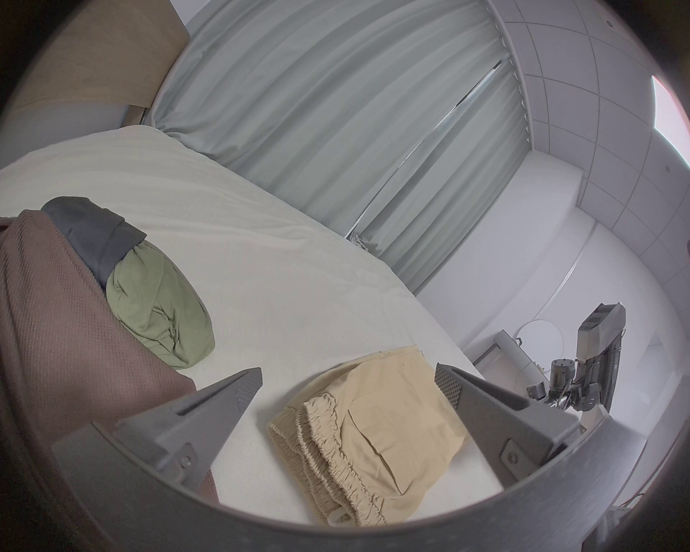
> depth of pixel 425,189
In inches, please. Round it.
53 in
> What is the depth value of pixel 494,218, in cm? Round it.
181 cm
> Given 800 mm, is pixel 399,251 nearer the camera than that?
no
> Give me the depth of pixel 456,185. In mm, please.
1450 mm
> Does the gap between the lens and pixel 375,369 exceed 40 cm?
no
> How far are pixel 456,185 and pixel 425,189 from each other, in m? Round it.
0.42 m
